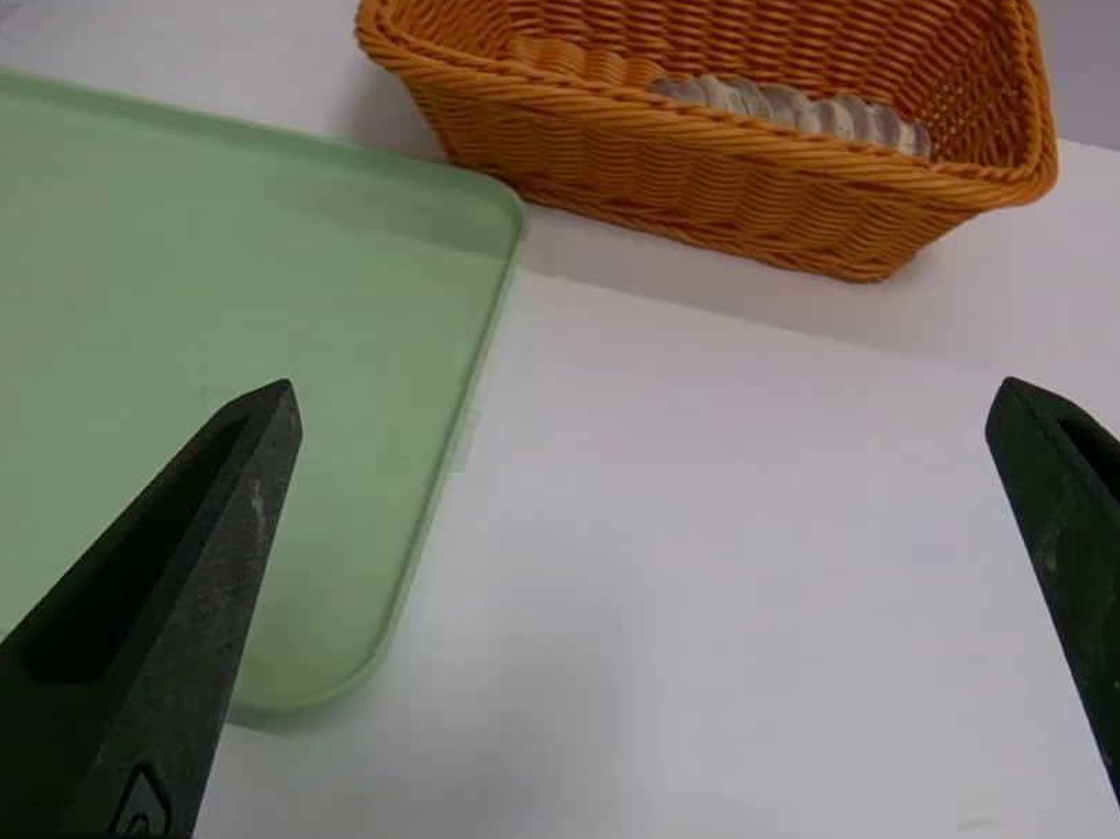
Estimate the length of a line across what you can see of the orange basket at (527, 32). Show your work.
True size ≈ 26.6 cm
Edges: (421, 110), (1049, 110)
Size in the image = 1049 − 421 = 628 px
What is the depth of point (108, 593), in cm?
8.4
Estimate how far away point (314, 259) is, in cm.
39.9
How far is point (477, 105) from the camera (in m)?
0.372
